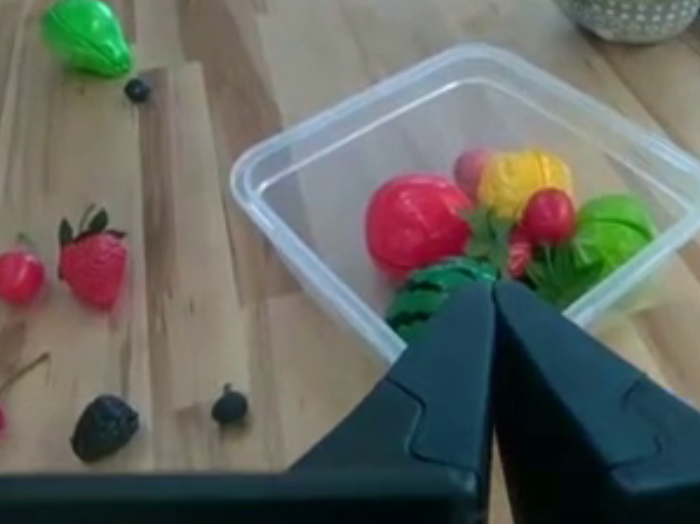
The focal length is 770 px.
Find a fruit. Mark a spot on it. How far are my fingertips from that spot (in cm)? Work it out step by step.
Where the fingertips would meet: at (494, 316), depth: about 10.9 cm
Fruit: at (95, 252), depth: about 37.3 cm
Ahead = object depth - fingertip depth = 37.3 - 10.9 = 26.4 cm
Right of the fingertips: about -16.9 cm
Down from the fingertips: about 1.4 cm
Total distance = sqrt(ahead^2 + right^2 + down^2) = sqrt(26.4^2 + (-16.9)^2 + 1.4^2) = 31.4 cm
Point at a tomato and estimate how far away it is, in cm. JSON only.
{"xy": [548, 219], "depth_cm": 34.1}
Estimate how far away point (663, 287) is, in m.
0.38
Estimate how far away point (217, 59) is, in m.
0.54
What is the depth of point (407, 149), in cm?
46.4
